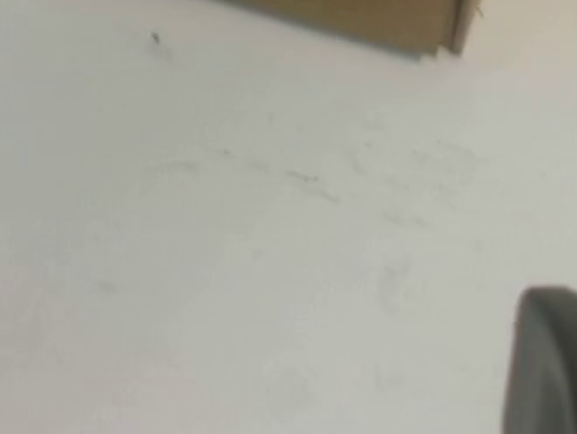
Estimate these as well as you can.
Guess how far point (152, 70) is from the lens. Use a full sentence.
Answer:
Seen from the camera, point (152, 70) lies at a depth of 0.541 meters.
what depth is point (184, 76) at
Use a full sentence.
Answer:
Looking through the camera, point (184, 76) is about 0.539 meters away.
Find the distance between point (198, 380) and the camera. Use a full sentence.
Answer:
The picture puts point (198, 380) at a depth of 0.465 meters.
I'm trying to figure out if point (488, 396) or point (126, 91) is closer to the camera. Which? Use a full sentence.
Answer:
Depth-wise, of point (488, 396) and point (126, 91), the nearer is point (488, 396).
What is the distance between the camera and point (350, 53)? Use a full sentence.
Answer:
Point (350, 53) is at a depth of 0.543 meters.
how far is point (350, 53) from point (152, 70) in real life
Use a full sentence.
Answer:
The distance separating point (152, 70) and point (350, 53) is roughly 0.102 meters.
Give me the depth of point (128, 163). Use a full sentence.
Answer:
The distance between the lens and point (128, 163) is 0.516 meters.
